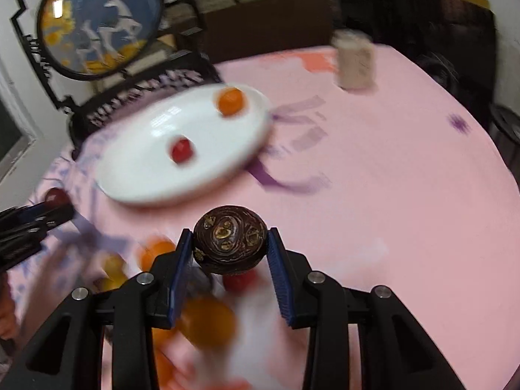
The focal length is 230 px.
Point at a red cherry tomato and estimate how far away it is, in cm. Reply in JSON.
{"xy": [182, 151], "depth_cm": 26.9}
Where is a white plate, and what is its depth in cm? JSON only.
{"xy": [136, 171], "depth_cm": 30.7}
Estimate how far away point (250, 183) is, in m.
0.235
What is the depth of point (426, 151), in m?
0.182
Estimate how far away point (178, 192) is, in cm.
21.1
